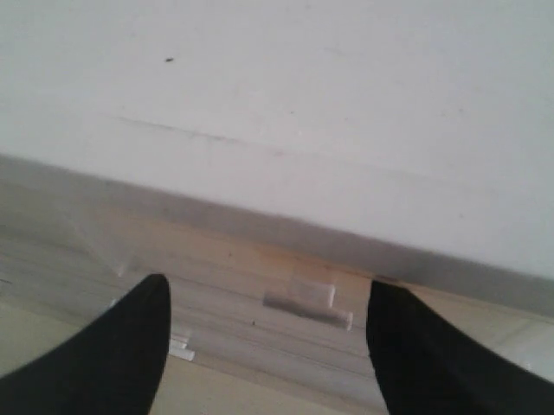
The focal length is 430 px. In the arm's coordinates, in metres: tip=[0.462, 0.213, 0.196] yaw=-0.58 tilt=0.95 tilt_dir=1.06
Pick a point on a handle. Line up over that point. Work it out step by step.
Handle: at (305, 305)
Spot straight below the gripper: (295, 406)
Offset right in the image ≈ 0.009 m
Offset up in the image ≈ 0.007 m
Image right, in the arm's axes = (cos(yaw), sin(yaw)) = (cos(-0.58), sin(-0.58)) = (0.836, -0.548)
Image up, in the arm's axes = (-sin(yaw), cos(yaw)) = (0.548, 0.836)
Move = offset right * image right + offset up * image up = 0.009 * (0.836, -0.548) + 0.007 * (0.548, 0.836) = (0.011, 0.001) m
Goal = tip + move = (0.462, 0.213) + (0.011, 0.001) = (0.473, 0.214) m
Length of the move = sqrt(0.011^2 + 0.001^2) = 0.011 m
Lined up before the move (within 0.02 m)? 0.011 < 0.02, so yes
